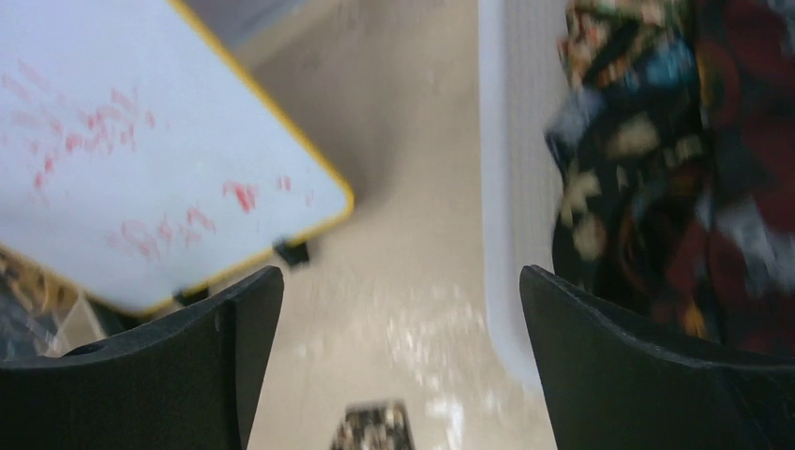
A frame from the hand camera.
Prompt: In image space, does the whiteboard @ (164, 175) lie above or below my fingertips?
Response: above

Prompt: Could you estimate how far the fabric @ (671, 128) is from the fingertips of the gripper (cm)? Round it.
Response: approximately 17 centimetres

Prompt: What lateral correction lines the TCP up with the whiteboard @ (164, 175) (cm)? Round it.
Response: 20 centimetres left

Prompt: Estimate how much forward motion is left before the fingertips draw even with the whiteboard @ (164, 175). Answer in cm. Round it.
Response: approximately 16 centimetres

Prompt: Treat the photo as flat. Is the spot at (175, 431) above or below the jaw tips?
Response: below

